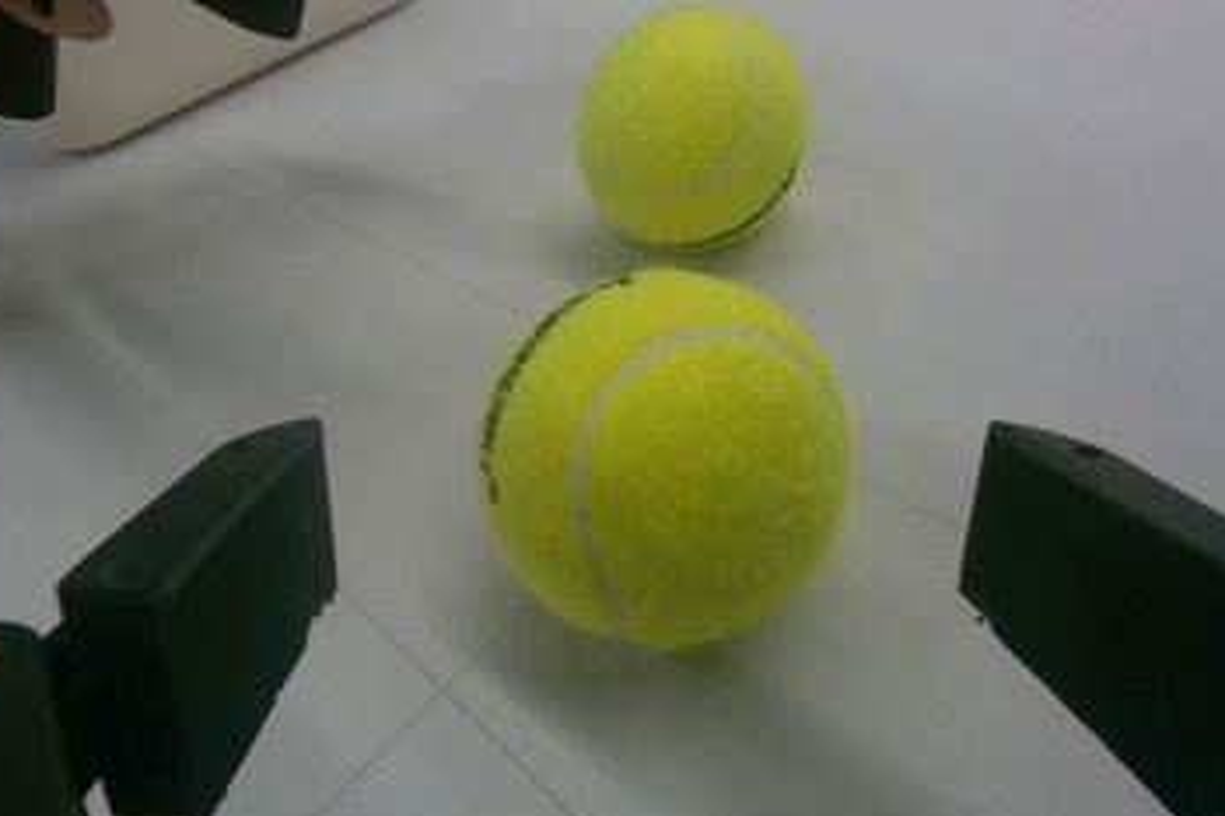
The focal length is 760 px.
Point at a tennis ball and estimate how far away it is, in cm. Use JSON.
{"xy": [666, 436], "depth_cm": 10.9}
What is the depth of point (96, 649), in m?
0.062
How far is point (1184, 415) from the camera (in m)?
0.167
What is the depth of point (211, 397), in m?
0.228
